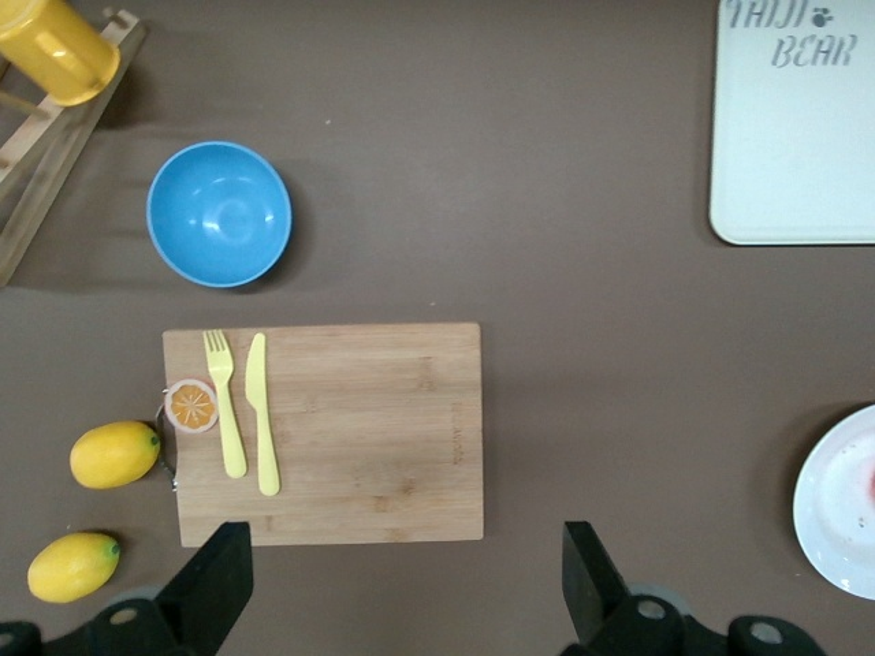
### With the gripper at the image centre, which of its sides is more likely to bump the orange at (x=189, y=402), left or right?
left

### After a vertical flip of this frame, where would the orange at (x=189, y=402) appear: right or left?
left

